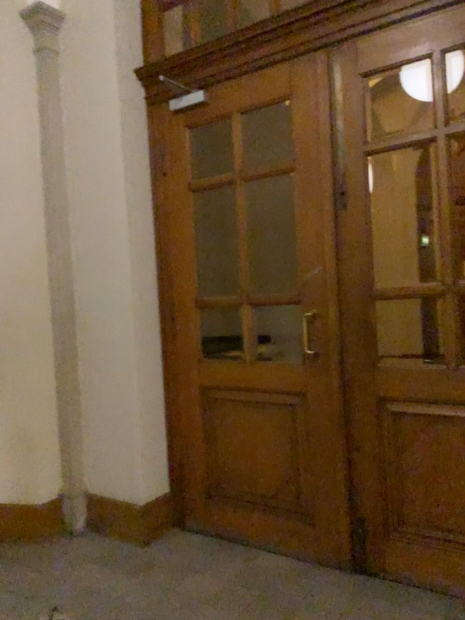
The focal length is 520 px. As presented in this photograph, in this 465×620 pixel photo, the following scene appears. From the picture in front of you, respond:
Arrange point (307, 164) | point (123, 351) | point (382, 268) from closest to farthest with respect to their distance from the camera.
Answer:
point (382, 268), point (307, 164), point (123, 351)

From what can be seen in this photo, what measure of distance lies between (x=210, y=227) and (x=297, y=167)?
2.23 ft

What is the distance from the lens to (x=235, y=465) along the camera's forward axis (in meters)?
3.03

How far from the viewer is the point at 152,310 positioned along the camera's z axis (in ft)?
10.7

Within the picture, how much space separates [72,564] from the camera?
2848 mm

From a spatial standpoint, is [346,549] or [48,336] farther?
[48,336]

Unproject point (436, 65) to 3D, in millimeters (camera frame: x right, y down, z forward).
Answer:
(912, -1061, 2314)

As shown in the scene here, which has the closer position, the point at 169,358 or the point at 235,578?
the point at 235,578

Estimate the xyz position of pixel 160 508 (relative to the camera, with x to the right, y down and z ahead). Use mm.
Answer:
(-438, 1255, 3170)

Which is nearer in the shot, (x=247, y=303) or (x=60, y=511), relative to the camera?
(x=247, y=303)

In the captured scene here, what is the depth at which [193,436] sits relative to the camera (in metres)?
3.16

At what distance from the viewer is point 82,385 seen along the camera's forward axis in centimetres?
334

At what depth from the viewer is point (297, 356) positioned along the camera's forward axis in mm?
2715

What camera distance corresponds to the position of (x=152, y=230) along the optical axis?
326 centimetres

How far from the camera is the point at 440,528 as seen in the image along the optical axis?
2412 millimetres

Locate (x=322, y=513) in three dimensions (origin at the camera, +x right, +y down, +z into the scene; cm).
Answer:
(47, 109, 270)

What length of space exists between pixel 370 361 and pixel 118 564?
1.75 metres

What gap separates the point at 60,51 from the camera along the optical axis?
3.25m

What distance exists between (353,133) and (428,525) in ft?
6.26

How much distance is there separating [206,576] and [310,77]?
102 inches

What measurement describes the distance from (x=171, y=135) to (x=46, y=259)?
3.65 feet

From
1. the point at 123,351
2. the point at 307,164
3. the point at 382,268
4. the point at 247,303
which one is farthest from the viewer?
the point at 123,351

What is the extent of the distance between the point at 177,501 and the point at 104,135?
2.27 m
